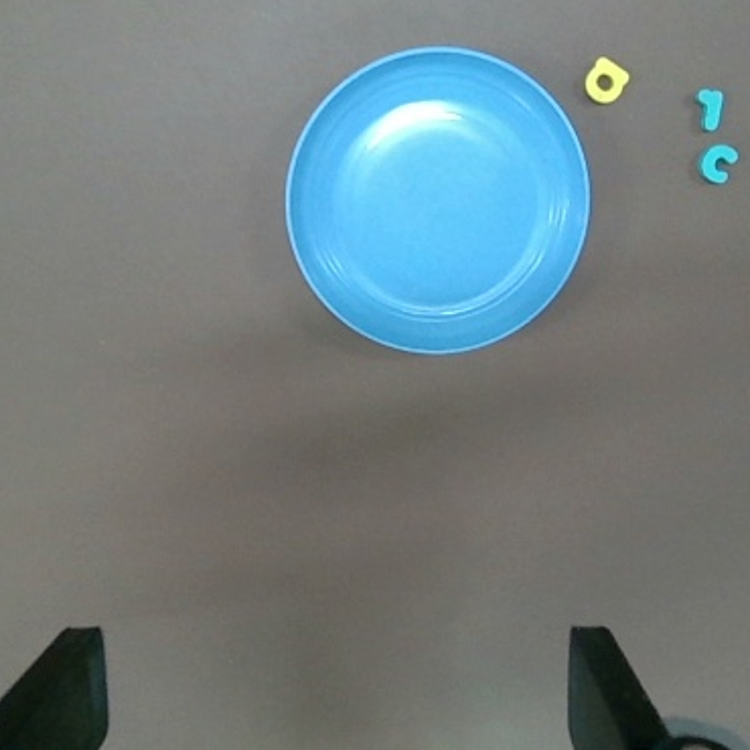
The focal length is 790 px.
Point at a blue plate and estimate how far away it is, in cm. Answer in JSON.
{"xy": [438, 199], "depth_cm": 52.8}
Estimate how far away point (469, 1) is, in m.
0.501
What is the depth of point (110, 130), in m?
0.517
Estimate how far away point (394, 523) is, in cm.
59.6
